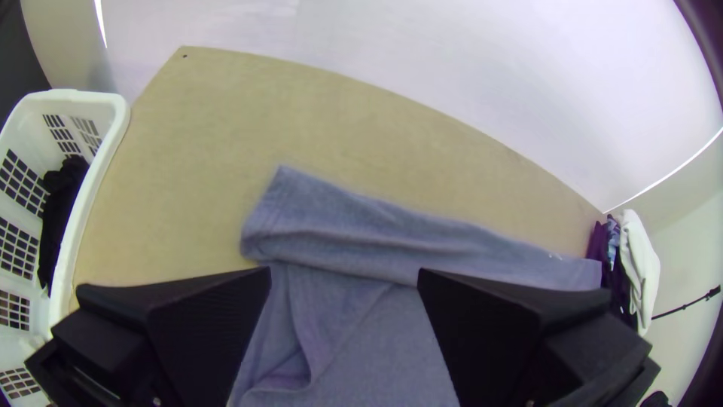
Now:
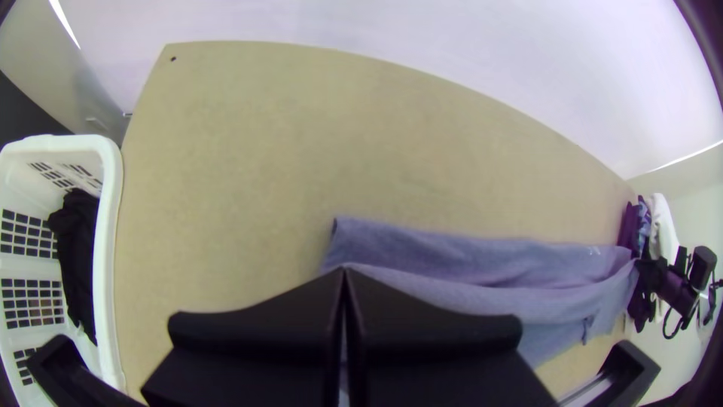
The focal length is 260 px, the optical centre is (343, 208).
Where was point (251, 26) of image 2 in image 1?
[247, 49]
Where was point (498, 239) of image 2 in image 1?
[437, 217]
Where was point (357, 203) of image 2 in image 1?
[301, 164]
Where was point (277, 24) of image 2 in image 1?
[268, 49]
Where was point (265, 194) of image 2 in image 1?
[231, 149]
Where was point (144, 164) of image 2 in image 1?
[146, 120]
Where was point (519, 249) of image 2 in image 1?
[460, 230]
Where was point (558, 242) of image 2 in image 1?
[509, 237]
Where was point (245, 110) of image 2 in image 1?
[230, 94]
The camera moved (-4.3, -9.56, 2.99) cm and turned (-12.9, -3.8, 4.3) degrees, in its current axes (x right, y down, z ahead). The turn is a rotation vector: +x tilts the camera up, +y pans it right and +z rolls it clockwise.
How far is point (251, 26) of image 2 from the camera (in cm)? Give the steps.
In image 1: (247, 49)
Lens distortion: too large to triangulate
Depth ≈ 31.7 cm
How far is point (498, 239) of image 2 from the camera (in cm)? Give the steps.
In image 1: (437, 217)
Lens distortion: too large to triangulate
Depth ≈ 24.4 cm
